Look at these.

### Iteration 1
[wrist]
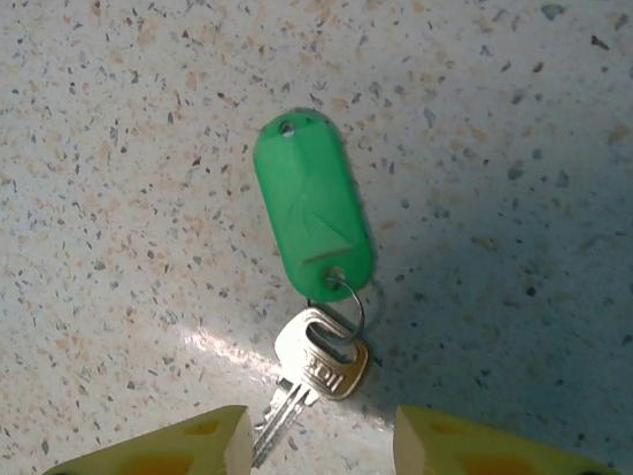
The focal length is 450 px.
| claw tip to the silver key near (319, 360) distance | 28 mm. |
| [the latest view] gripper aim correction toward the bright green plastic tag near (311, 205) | Left by 2 mm; up by 35 mm. |

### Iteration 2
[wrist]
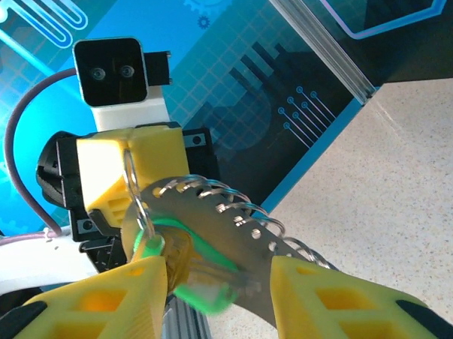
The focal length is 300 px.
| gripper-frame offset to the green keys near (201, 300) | Left by 6 mm; down by 25 mm; forward by 9 mm. |
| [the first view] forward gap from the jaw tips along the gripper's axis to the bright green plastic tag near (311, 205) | 40 mm. |
